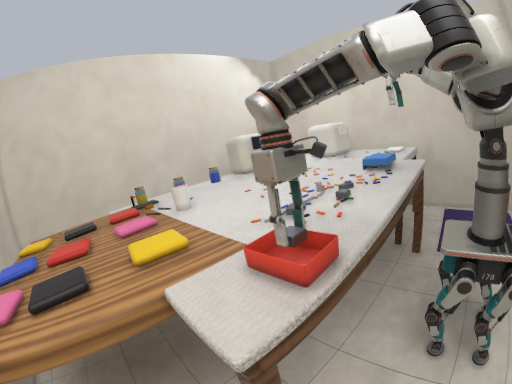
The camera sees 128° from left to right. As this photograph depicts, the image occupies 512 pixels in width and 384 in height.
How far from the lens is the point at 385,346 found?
2.718 feet

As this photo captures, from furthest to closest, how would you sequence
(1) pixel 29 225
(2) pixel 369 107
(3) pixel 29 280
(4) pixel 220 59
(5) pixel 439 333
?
(4) pixel 220 59, (2) pixel 369 107, (1) pixel 29 225, (5) pixel 439 333, (3) pixel 29 280

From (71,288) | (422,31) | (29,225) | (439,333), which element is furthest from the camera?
(29,225)

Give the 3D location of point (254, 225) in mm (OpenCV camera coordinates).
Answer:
(-5, 120, 818)

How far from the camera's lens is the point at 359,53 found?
0.240m

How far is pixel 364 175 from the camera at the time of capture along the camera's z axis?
1.243 meters

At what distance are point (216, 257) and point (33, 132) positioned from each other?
230.1 cm

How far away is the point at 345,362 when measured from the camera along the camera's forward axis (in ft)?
2.692

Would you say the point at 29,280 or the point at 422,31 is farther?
the point at 29,280

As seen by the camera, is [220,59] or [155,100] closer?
[155,100]

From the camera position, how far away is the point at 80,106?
1.724 metres

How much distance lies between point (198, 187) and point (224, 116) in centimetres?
130.5

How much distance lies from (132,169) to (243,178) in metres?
1.200

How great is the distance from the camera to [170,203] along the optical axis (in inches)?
60.13

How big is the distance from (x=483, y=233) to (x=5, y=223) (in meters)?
3.165

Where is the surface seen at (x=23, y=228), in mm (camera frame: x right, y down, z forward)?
(-2230, 350, 1374)

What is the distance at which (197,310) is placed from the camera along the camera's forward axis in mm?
399

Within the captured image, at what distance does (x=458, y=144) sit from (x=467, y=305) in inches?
72.68

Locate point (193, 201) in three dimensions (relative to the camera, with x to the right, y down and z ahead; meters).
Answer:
(-0.402, 0.061, 1.442)

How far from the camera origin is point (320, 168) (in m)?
1.765

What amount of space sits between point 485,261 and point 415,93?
2254 mm

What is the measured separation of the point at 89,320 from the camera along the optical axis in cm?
36.5

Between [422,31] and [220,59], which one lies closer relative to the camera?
[422,31]
